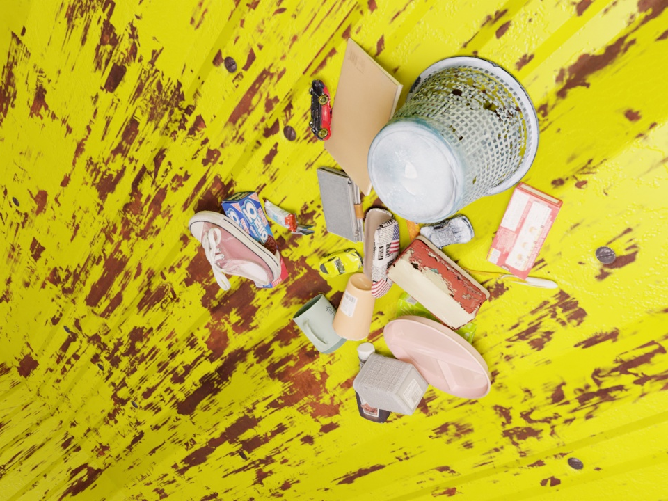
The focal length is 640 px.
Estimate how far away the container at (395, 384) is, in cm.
129.6
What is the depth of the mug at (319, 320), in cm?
133.5
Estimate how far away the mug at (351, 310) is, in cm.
127.6
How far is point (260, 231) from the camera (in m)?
1.319
